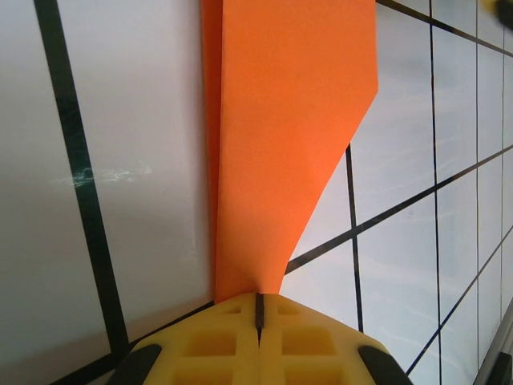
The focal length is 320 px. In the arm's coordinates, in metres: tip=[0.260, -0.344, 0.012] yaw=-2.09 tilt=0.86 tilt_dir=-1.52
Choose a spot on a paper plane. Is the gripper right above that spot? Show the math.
Paper plane: pixel (280, 120)
Where the gripper would land: (248, 305)
Error right in the image ≈ 0.010 m
Error up in the image ≈ 0.057 m
Image right, in the arm's axes = (cos(yaw), sin(yaw)) = (cos(-2.09), sin(-2.09)) = (-0.496, -0.868)
Image up, in the arm's axes = (-sin(yaw), cos(yaw)) = (0.868, -0.496)
Move = error right × image right + error up × image up = 0.010 × (-0.496, -0.868) + 0.057 × (0.868, -0.496) = (0.045, -0.037) m
Target = tip + move = (0.260, -0.344) + (0.045, -0.037) = (0.305, -0.381) m
Length of the move = √(0.045² + (-0.037)²) = 0.058 m
Lined up (within 0.02 m)? 0.058 ≥ 0.02, so no
